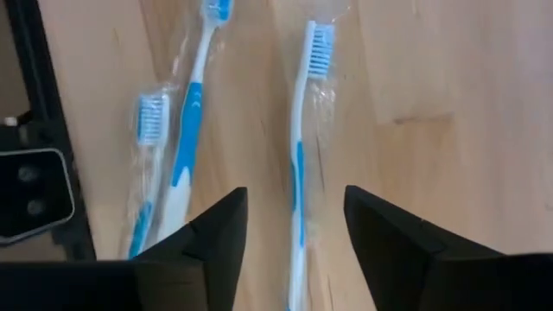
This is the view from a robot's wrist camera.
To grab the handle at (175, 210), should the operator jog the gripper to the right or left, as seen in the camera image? left
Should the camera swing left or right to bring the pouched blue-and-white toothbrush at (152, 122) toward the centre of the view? left
